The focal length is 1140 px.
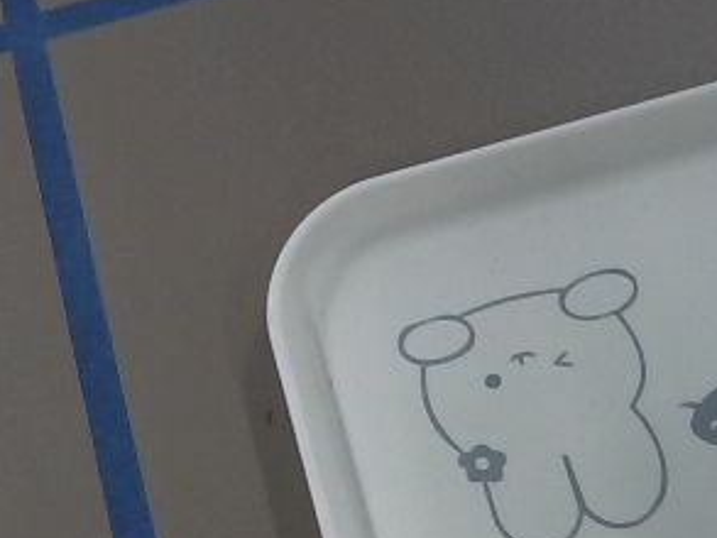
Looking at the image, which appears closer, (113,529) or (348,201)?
(113,529)

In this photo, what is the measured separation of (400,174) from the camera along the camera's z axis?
0.289 metres

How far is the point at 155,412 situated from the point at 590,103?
5.43 inches

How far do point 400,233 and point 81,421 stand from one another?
0.092m

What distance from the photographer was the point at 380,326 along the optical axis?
28.0cm

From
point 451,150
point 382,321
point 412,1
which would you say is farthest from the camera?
point 412,1

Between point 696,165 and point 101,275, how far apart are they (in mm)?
154

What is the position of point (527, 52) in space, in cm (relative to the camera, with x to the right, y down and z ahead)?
(4.5, -5.7, 31.2)

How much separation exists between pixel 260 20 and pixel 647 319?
134 millimetres

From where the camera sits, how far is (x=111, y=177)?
1.001 feet

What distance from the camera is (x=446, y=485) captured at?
262 mm

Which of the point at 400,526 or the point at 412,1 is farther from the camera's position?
the point at 412,1

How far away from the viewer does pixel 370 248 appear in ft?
0.948

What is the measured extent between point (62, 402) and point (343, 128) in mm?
102

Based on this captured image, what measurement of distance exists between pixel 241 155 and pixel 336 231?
3.7 centimetres

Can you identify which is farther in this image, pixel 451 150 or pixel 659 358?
pixel 451 150

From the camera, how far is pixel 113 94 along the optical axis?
31.6cm

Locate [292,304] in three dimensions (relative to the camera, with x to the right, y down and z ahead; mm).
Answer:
(-16, 9, 280)

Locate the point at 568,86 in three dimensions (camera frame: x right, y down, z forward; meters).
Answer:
(0.055, -0.048, 0.306)

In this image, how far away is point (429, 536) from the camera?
0.258 meters

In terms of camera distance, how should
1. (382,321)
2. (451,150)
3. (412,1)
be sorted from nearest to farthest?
(382,321) → (451,150) → (412,1)

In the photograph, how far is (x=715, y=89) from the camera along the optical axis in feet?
0.959

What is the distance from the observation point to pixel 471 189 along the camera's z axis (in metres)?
0.291
